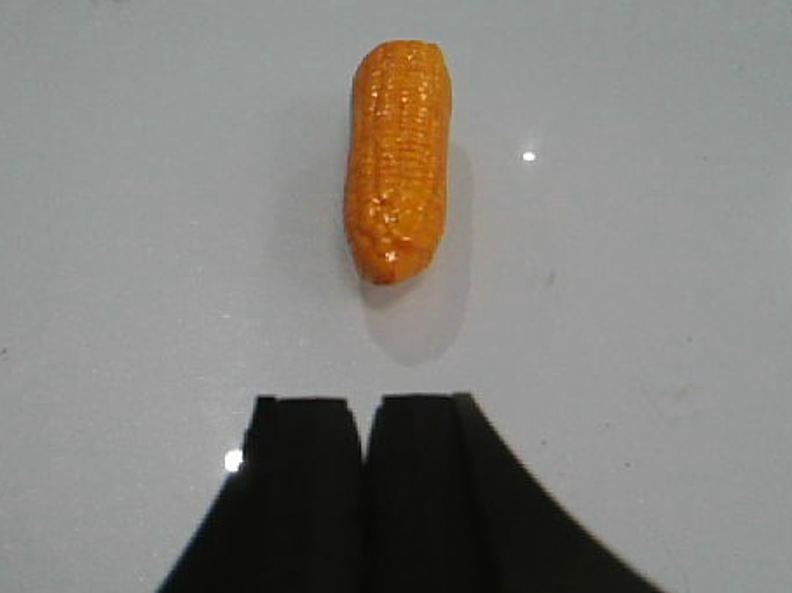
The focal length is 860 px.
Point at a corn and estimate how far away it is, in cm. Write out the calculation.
Position in the image: (402, 82)
Opposite edges: (349, 159), (444, 164)
Size in pixels = sqrt((444 - 349)^2 + (164 - 159)^2) = 95 px
True size ≈ 3.7 cm
Depth = focal length * true size / size in pixels = 860 * 3.7 / 95 = 33.5 cm
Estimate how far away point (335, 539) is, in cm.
8.2
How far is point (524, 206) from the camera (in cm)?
35.7
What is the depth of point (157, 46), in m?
0.471
